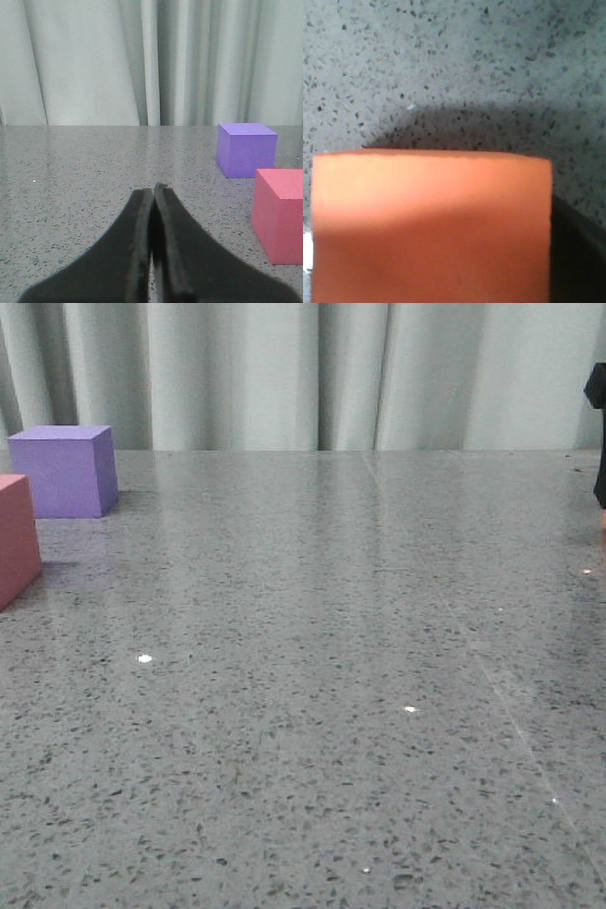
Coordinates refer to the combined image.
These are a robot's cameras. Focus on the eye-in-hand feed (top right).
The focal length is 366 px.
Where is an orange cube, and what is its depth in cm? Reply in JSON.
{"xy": [431, 227], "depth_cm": 9.0}
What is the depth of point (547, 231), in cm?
8.8
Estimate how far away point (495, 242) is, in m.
0.09
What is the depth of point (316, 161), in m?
0.09
